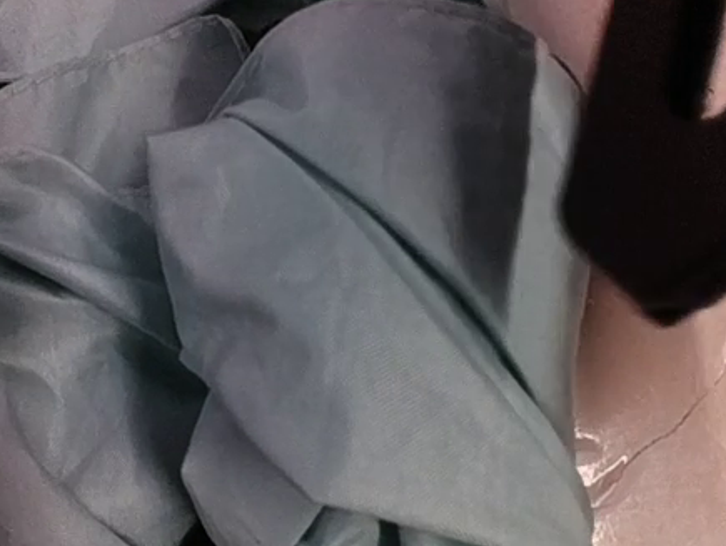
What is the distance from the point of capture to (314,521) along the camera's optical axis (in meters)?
0.075

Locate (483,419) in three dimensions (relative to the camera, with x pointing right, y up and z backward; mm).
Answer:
(16, -20, -76)

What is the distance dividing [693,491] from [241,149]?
127 mm

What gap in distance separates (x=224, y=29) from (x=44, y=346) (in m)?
0.085

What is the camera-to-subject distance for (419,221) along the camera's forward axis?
0.277 feet

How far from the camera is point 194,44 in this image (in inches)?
5.28

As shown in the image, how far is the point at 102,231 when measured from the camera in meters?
0.111

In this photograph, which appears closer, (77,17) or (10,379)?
(10,379)

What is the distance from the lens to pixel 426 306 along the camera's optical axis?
8.1 cm

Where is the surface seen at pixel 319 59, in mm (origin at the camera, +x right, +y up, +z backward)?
(-8, 36, -95)

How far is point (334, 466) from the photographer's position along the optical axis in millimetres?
73

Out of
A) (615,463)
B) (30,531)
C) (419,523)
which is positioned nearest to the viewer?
(419,523)

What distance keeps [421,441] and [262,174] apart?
0.155 ft

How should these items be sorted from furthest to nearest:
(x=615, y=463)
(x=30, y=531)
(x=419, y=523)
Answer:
(x=615, y=463)
(x=30, y=531)
(x=419, y=523)

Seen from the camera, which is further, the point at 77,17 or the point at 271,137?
the point at 77,17

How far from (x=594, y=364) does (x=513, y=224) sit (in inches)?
2.42

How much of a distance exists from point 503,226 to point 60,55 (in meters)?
0.118

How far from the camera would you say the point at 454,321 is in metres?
0.081

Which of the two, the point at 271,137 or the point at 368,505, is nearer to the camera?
the point at 368,505

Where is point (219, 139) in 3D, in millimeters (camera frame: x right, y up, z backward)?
(-25, 23, -97)

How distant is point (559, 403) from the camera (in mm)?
83

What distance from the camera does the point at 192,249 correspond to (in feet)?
0.302
